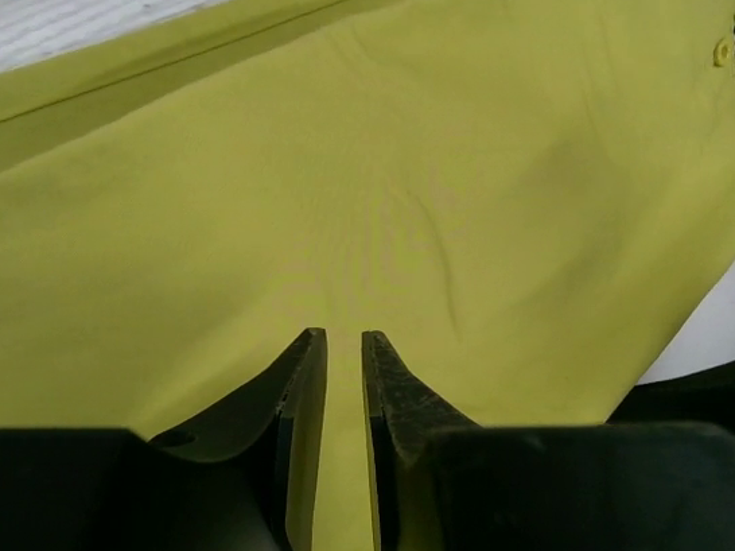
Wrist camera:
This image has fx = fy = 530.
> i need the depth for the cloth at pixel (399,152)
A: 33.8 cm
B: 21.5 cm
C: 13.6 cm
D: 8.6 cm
B
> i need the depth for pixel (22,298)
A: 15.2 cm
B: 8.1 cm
A
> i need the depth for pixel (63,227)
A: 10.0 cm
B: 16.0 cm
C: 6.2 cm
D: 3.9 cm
B
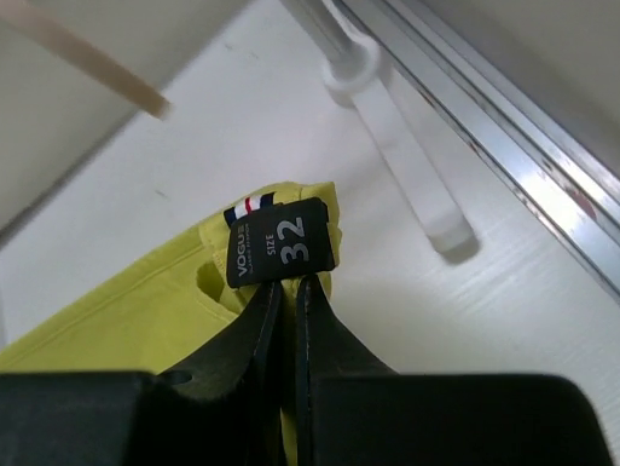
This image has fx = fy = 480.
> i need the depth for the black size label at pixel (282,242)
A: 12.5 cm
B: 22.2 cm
A
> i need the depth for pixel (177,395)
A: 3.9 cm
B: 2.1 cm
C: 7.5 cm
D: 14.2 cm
A
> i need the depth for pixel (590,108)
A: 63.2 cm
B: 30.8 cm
B
